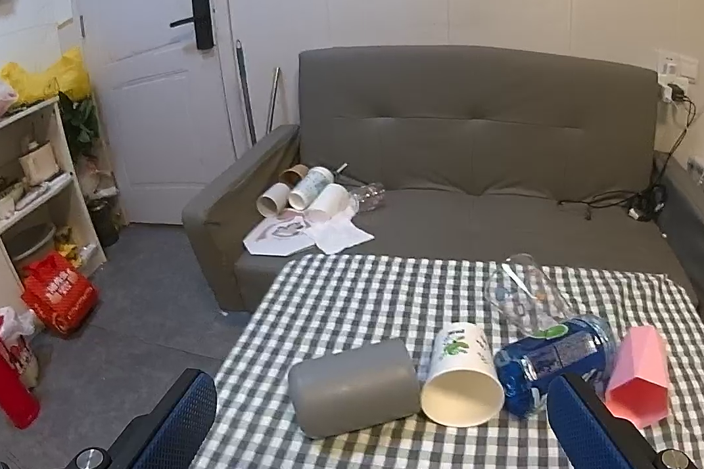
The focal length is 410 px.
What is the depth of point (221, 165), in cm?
157.5
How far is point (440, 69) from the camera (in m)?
1.10
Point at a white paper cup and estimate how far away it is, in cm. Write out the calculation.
Location: (463, 391)
Edge pixels: (428, 375), (496, 375)
Size in the image = 496 - 428 = 68 px
True size ≈ 5.5 cm
Distance = focal length · true size / size in the image = 410 · 5.5 / 68 = 33.2 cm
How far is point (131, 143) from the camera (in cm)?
161.1
